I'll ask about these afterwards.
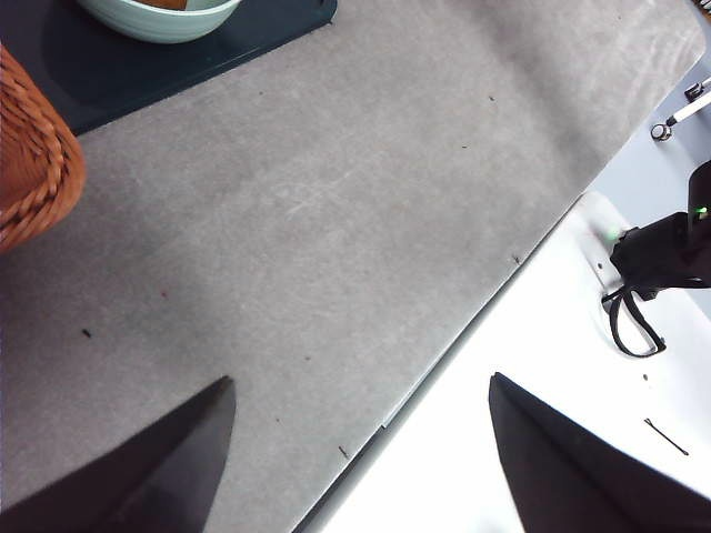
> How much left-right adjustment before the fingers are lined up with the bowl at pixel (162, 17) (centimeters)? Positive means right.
-11.2
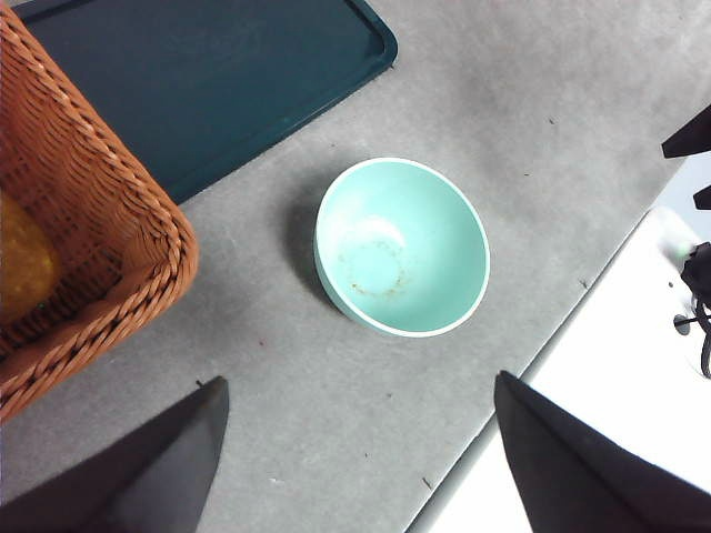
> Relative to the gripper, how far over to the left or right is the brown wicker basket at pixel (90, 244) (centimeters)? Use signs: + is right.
-16.0
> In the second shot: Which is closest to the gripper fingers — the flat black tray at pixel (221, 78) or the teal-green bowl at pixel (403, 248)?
teal-green bowl
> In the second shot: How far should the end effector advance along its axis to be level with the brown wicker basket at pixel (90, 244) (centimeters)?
17.6
